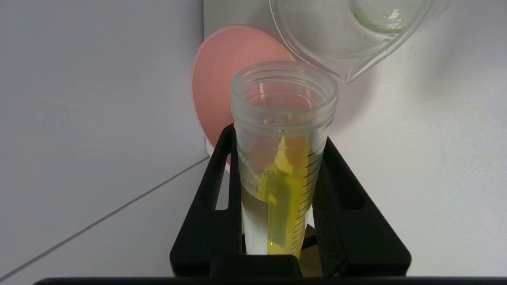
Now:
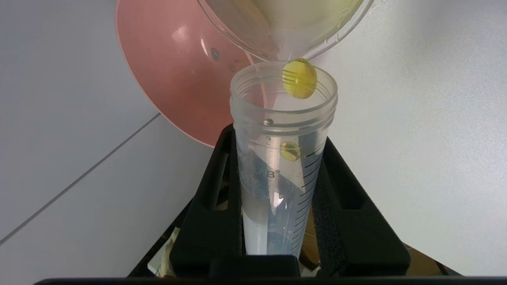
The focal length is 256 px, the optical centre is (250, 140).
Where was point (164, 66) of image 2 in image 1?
[222, 107]
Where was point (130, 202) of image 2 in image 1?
[157, 248]
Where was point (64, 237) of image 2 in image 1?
[89, 270]
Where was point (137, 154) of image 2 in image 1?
[175, 197]
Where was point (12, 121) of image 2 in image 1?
[88, 139]
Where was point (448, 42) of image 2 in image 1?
[491, 86]
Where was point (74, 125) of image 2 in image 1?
[131, 154]
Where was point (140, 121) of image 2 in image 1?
[185, 164]
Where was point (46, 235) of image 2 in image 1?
[76, 262]
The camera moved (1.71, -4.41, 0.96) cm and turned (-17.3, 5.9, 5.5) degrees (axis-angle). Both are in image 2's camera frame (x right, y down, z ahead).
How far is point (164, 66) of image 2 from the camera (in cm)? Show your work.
Same point in image 1: (222, 107)
Lens distortion: small
With the camera's turn undone = (222, 107) rotated by (17.3, -5.9, -5.5) degrees = (184, 26)
Disparity in y = 26 − 66 = -40 px
Pixels from centre = 26 − 140 = -114 px
Depth = (focal length × move down − pixels from centre × move ahead) / disparity = (256 × (-4.41) − (-114) × 0.96) / (-40) = (-1128.96 − (-109.44)) / (-40) = -1019.52 / (-40) = 25.5 cm
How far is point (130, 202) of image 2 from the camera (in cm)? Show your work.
Same point in image 1: (157, 248)
Lens distortion: small
With the camera's turn undone = (157, 248) rotated by (17.3, -5.9, -5.5) degrees = (142, 177)
Disparity in y = 177 − 202 = -25 px
Pixels from centre = 177 − 140 = 37 px
Depth = (focal length × move down − pixels from centre × move ahead) / disparity = (256 × (-4.41) − 37 × 0.96) / (-25) = (-1128.96 − 35.52) / (-25) = -1164.48 / (-25) = 46.6 cm
